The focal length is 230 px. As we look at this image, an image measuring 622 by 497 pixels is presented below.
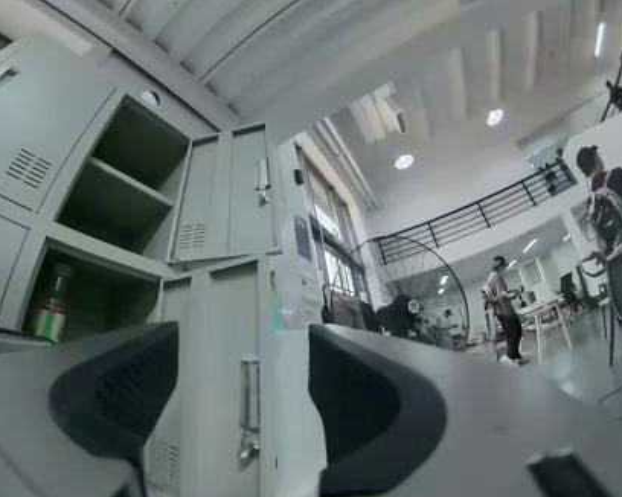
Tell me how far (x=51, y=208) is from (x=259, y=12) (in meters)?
1.572

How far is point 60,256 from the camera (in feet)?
0.910

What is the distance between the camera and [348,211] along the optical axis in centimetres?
598.1

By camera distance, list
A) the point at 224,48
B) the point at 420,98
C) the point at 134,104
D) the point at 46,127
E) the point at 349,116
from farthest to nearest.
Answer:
the point at 349,116, the point at 420,98, the point at 224,48, the point at 134,104, the point at 46,127

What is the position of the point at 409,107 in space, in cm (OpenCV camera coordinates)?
(194.1, -246.3, 380.0)

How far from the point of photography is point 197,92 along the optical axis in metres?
1.221

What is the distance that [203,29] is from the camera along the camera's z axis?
0.942 metres

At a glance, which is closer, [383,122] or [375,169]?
[383,122]

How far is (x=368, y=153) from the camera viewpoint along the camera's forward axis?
478.3 centimetres

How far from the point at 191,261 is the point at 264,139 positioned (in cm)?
38.7

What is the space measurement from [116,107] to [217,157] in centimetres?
30.6

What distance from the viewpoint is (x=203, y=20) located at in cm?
89.0

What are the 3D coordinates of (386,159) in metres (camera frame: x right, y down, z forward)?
(1.719, -1.882, 4.912)

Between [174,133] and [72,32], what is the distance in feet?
3.809

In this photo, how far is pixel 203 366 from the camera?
12.48 inches

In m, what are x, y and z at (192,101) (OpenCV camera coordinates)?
(-0.770, -1.020, 1.233)

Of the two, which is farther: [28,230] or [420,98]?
[420,98]

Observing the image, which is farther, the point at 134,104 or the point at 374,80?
the point at 374,80

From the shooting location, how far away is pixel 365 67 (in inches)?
48.11

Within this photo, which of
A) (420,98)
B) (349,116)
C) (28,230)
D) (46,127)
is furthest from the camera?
(349,116)

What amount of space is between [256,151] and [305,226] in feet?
6.400

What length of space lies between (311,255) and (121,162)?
1.959m

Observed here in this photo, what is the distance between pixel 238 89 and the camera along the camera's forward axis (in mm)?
1405
